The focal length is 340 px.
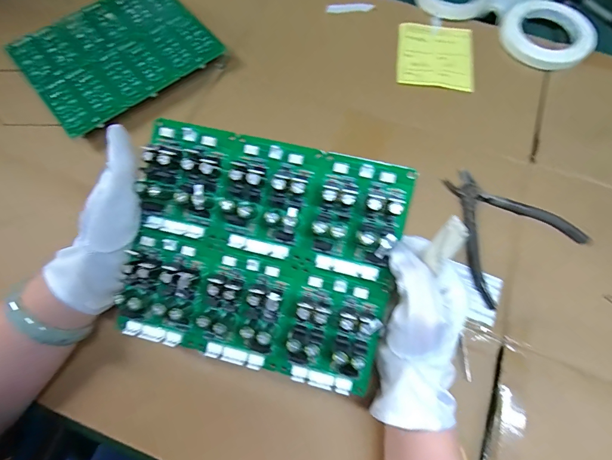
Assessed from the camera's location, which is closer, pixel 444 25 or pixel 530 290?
pixel 530 290

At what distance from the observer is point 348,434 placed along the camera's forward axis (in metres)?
0.296

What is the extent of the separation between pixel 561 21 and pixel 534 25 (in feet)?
0.105

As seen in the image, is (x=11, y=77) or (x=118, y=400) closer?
(x=118, y=400)

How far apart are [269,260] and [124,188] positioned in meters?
0.120

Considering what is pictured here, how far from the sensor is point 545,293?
34.9 cm

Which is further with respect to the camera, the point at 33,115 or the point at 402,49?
the point at 402,49

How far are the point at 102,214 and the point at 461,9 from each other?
524 mm

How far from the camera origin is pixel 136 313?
28.1 cm

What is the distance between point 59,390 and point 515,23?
0.678 m

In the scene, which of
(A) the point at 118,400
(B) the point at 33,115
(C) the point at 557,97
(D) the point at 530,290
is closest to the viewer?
(A) the point at 118,400

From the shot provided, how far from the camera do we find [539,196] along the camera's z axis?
15.31 inches

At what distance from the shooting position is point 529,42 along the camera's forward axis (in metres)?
0.455

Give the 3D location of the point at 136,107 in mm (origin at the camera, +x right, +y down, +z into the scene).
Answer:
(-197, -142, 396)

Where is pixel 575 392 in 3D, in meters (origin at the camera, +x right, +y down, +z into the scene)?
(0.242, 0.145, 0.305)

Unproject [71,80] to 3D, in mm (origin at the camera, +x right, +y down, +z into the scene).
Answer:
(-271, -172, 393)

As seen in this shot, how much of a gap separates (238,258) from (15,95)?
0.346 meters

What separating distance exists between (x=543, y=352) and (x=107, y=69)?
0.561 metres

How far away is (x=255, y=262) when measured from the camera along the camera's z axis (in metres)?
0.266

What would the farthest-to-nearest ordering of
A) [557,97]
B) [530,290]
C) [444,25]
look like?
1. [444,25]
2. [557,97]
3. [530,290]

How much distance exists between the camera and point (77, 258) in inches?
10.15

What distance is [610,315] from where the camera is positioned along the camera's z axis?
333 mm

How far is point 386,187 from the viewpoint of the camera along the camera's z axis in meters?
0.255
